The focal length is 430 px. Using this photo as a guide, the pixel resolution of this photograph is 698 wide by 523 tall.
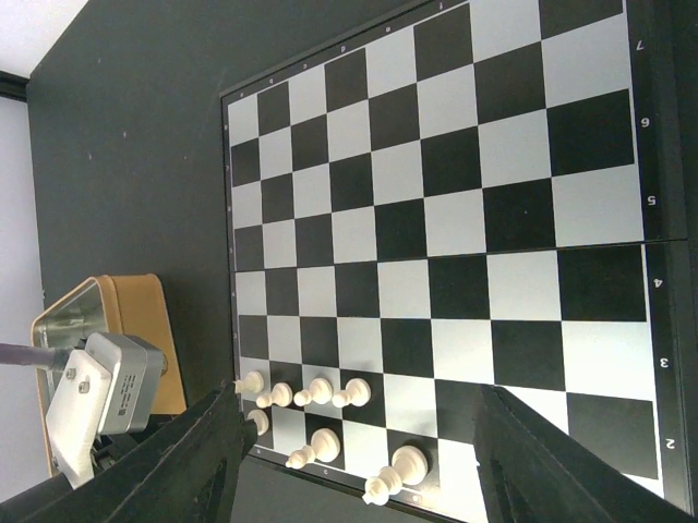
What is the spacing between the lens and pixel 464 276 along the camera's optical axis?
21.5cm

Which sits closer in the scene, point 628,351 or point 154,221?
point 628,351

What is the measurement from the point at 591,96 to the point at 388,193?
106mm

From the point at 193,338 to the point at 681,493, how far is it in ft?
1.13

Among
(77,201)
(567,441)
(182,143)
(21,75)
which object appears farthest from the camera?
(21,75)

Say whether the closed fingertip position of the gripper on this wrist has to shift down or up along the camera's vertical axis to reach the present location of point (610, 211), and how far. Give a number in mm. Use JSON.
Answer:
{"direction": "up", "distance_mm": 55}

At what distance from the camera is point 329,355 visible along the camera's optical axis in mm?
267

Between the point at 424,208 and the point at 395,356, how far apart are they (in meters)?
0.08

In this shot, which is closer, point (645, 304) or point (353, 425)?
point (645, 304)

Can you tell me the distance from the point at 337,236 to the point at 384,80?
0.310 feet

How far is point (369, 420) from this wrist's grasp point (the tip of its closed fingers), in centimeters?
16.5

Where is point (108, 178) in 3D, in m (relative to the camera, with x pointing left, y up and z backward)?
(0.267, 0.096, -0.480)

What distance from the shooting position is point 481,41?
208 millimetres

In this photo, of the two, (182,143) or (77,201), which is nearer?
(182,143)

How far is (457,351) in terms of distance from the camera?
0.22 metres

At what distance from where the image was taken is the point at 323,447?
25.7 centimetres

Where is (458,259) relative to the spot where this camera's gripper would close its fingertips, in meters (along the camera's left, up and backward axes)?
(-0.055, 0.035, -0.121)

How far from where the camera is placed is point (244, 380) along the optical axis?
29.9 cm

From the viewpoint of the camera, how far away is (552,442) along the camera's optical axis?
6.5 centimetres

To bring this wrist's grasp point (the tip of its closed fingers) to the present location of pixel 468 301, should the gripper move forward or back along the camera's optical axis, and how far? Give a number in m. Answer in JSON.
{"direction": "forward", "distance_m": 0.118}

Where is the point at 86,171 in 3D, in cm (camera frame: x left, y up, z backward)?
(31.5, 11.1, -51.6)

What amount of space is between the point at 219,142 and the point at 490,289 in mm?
257

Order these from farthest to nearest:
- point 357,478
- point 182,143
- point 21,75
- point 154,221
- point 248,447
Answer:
point 21,75
point 154,221
point 182,143
point 248,447
point 357,478

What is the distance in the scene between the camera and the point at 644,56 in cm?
17.0

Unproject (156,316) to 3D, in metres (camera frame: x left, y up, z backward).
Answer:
(0.176, -0.050, -0.398)

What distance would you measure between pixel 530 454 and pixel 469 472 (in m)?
0.17

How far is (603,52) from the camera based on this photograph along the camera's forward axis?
0.18 m
